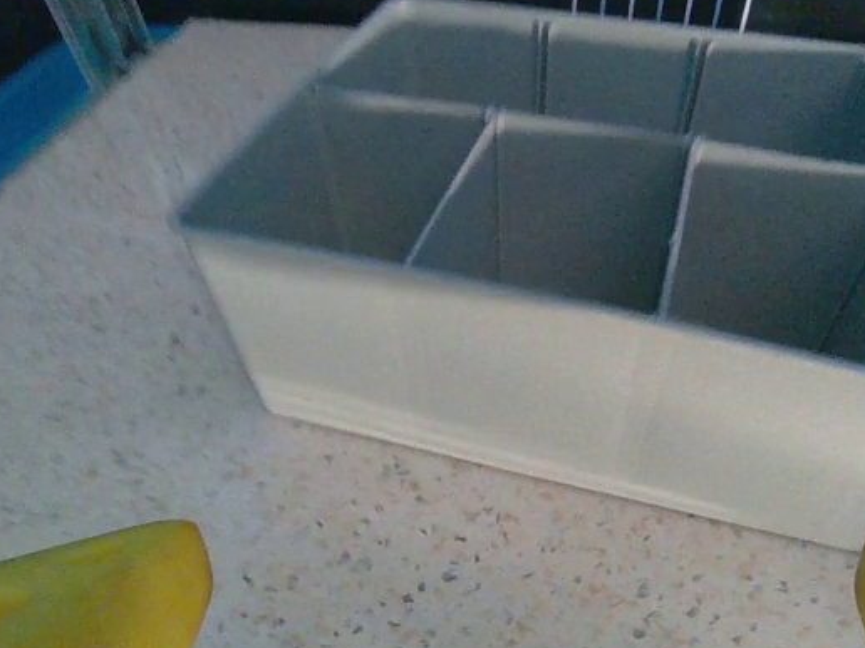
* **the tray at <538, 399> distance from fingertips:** 0.079 m
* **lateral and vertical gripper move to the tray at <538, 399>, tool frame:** right 0.002 m, down 0.022 m
